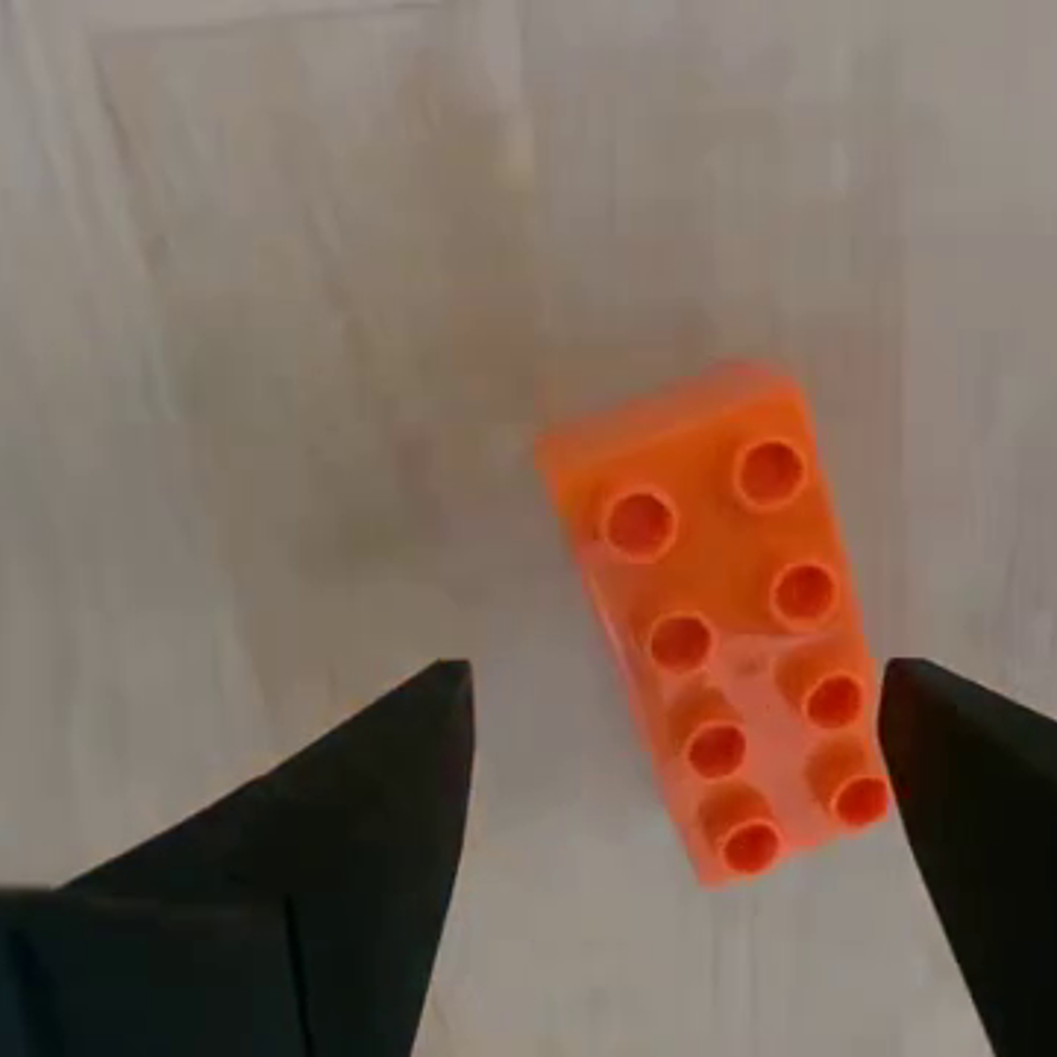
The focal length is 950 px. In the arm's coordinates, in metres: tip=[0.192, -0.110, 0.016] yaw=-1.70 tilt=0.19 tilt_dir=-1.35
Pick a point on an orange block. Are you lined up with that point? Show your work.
Orange block: at (735, 659)
Where the gripper would land: (671, 681)
Offset right in the picture ~ 0.008 m
Offset up in the picture ~ 0.002 m
Picture right, in the arm's axes = (cos(yaw), sin(yaw)) = (cos(-1.70), sin(-1.70)) = (-0.129, -0.992)
Picture up, in the arm's axes = (-sin(yaw), cos(yaw)) = (0.992, -0.129)
Move = offset right * picture right + offset up * picture up = 0.008 * (-0.129, -0.992) + 0.002 * (0.992, -0.129) = (0.001, -0.008) m
Goal = tip + move = (0.192, -0.110) + (0.001, -0.008) = (0.193, -0.118) m
Distance to move = sqrt(0.001**2 + (-0.008)**2) = 0.008 m
Lined up (within 0.02 m)? 0.008 < 0.02, so yes
